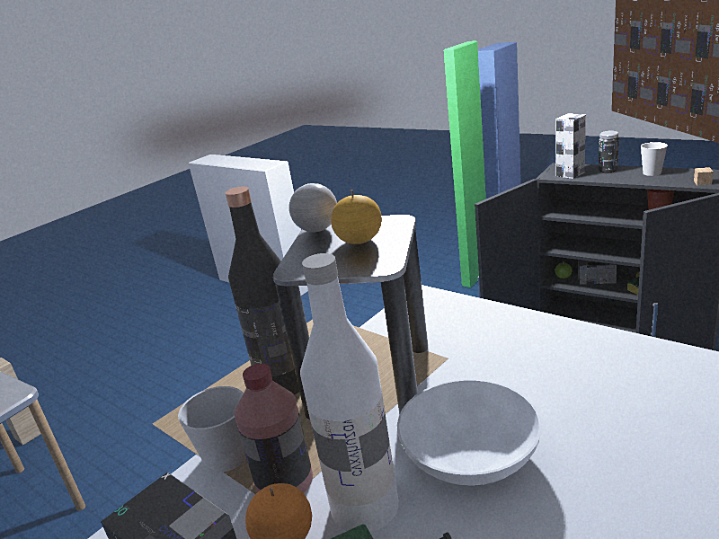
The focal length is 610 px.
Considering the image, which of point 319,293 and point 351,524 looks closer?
point 319,293

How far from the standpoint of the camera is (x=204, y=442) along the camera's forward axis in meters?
0.723

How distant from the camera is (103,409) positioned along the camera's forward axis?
96.68 inches

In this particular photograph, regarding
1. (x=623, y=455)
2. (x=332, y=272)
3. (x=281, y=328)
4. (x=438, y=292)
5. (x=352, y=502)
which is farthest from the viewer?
(x=438, y=292)

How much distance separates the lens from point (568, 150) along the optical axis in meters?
2.028

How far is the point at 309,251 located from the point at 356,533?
34.6 cm

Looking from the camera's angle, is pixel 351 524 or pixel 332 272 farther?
pixel 351 524

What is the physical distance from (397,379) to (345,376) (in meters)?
0.219

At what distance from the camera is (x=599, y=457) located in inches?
27.16

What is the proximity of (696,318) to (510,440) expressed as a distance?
59.37 inches

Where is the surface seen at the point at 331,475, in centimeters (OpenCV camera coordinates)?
(-2.9, 20.9, 61.9)

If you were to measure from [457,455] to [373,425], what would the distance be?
0.175 metres

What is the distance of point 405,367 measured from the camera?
0.757 metres

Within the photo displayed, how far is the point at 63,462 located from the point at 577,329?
1.654 metres

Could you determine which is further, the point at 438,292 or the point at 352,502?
the point at 438,292

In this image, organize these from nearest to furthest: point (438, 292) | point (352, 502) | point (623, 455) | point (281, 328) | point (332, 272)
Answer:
point (332, 272) → point (352, 502) → point (623, 455) → point (281, 328) → point (438, 292)

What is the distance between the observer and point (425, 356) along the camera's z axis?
91.6 cm

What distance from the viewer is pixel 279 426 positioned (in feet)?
2.152

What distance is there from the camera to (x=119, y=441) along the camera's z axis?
2257 millimetres

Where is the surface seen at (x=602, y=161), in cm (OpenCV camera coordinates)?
(81.4, -36.3, 204.8)

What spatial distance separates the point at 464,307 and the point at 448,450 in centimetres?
34.4

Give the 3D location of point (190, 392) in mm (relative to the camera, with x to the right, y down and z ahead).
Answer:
(-682, 497, 2477)

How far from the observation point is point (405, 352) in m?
0.749
